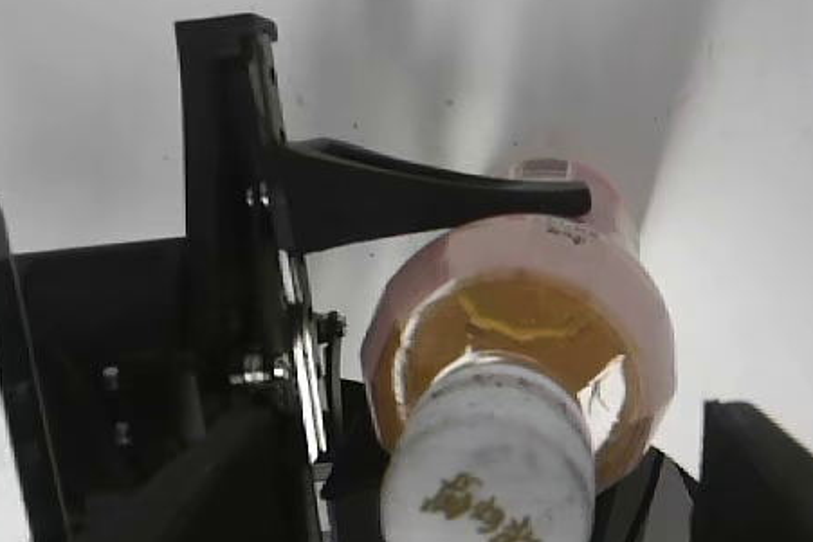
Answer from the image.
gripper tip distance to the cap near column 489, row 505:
5 millimeters
